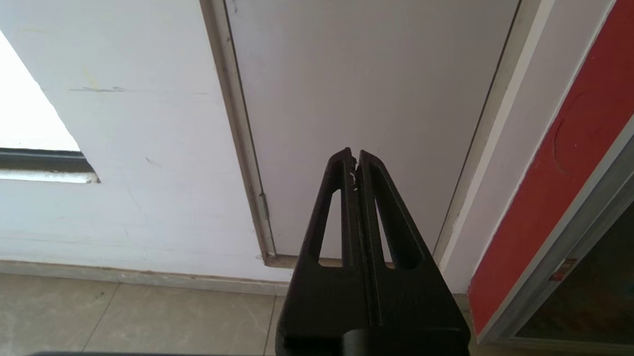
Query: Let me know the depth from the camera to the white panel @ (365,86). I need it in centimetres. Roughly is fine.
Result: 69
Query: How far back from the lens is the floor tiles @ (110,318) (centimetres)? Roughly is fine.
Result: 119
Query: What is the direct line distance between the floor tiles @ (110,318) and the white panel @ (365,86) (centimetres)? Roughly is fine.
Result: 114
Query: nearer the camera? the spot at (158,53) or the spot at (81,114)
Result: spot at (158,53)
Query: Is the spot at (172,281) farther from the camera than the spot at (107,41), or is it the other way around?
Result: spot at (172,281)
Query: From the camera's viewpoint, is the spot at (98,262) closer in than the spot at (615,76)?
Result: nope
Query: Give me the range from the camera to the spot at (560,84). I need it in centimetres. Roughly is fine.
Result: 61
